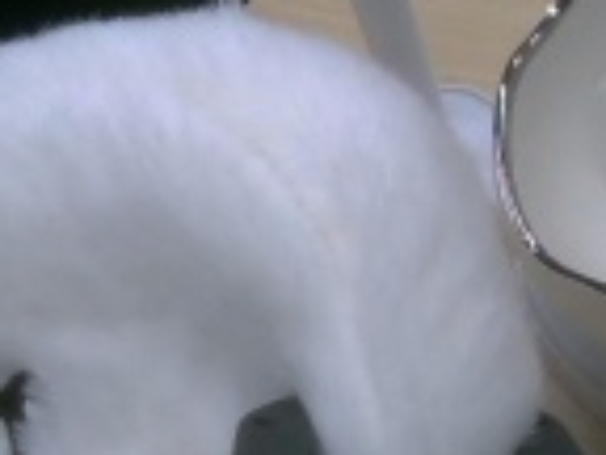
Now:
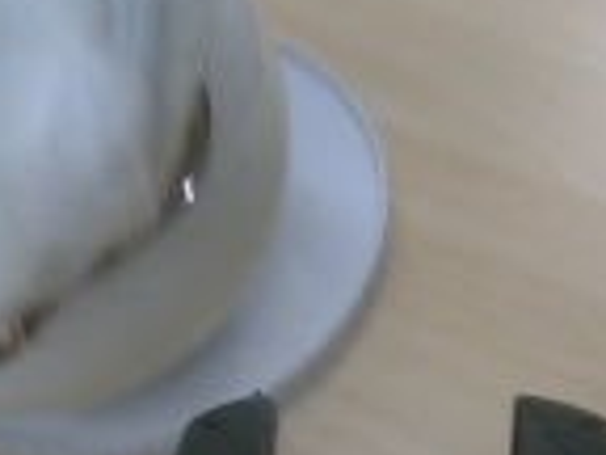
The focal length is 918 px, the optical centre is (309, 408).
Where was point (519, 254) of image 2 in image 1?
out of view
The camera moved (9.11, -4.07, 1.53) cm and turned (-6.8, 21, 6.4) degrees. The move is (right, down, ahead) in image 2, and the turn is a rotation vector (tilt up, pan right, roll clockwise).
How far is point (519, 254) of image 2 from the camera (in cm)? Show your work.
Match in image 1: out of view, so can't triangulate
Depth ~ 28.2 cm
